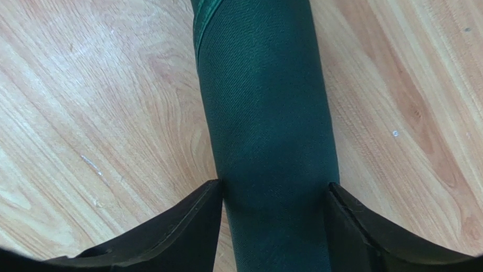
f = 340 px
[request] From the tips of the fingers, how far forward along the approach axis is the napkin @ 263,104? [centimeters] Leave out the unit.
[reply] 2.0
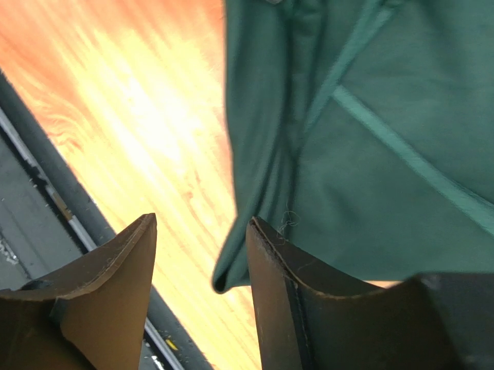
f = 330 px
[request] From the tips of the fingers, how far forward along the approach axis is the napkin @ 418,153? [centimeters] Leave out the unit.
[reply] 6.5
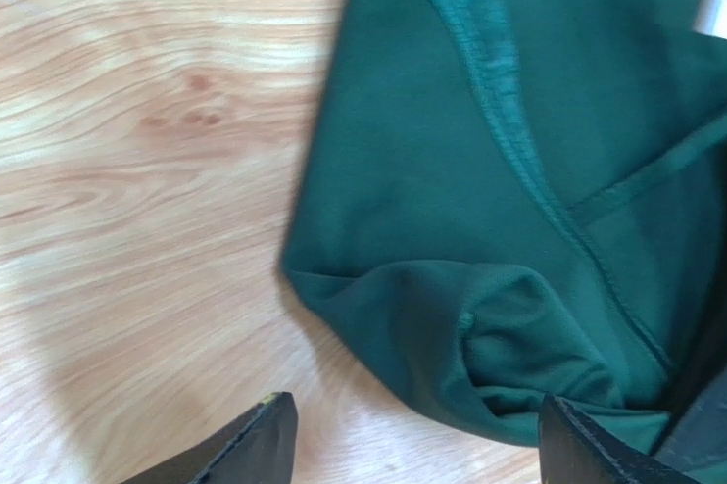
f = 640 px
[request] From the tips of the fingers, how far forward along the approach axis is the napkin @ 475,167? [centimeters] Leave out the unit.
[reply] 11.0
